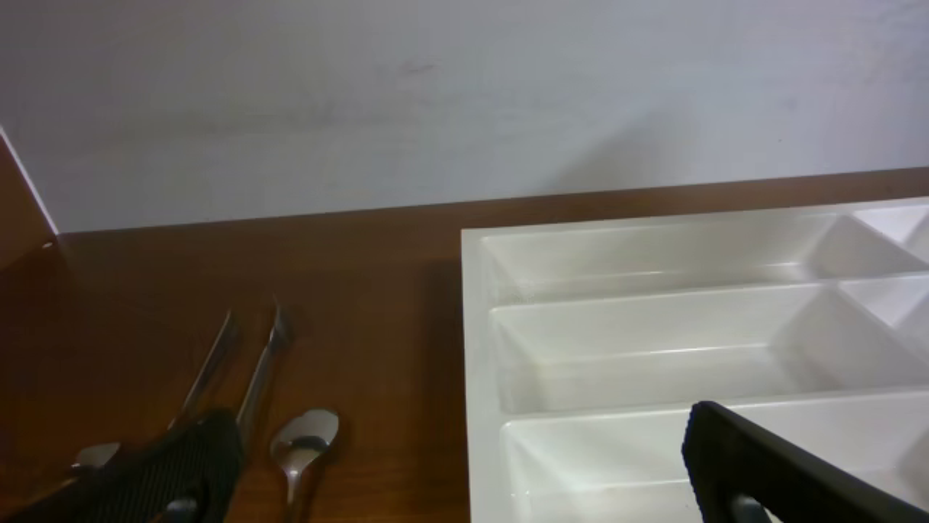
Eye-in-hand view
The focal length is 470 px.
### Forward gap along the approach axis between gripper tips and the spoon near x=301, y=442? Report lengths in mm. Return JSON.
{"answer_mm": 149}

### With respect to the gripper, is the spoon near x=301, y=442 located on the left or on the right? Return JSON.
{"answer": "left"}

